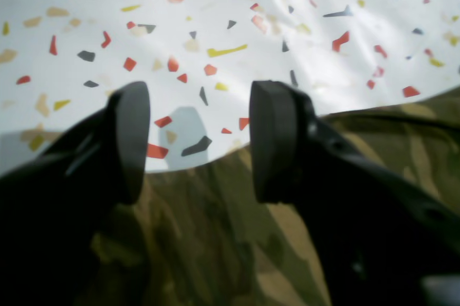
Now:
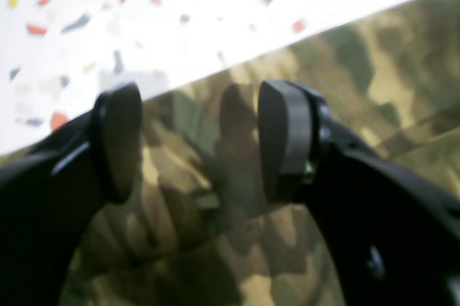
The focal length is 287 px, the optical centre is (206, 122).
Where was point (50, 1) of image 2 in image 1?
[173, 124]
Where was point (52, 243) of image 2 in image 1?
on the gripper
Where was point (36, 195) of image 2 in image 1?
on the gripper
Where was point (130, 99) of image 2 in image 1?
on the gripper
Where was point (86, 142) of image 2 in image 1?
on the gripper
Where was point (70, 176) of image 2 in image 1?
on the gripper
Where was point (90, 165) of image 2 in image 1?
on the gripper
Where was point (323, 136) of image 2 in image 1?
on the gripper
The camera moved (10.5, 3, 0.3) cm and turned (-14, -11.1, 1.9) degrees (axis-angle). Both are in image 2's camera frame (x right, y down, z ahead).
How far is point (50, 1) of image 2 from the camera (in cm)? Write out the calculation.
In image 1: (173, 124)
Lens distortion: small
With the camera's turn undone = (173, 124) rotated by (14, 11.1, -1.9) degrees = (228, 53)
Parallax in x = 228 - 50 = 178 px
Pixels from centre = 228 - 206 = 22 px
Depth = (focal length × move right - pixels from centre × move ahead) / parallax = (287 × 10.5 - 22 × 0.3) / 178 = (3013.5 - 6.6) / 178 = 3006.9 / 178 = 16.9 cm
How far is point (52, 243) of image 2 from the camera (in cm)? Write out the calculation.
In image 1: it moves with the camera, so can't triangulate
Depth by eye ≈ 7.0 cm
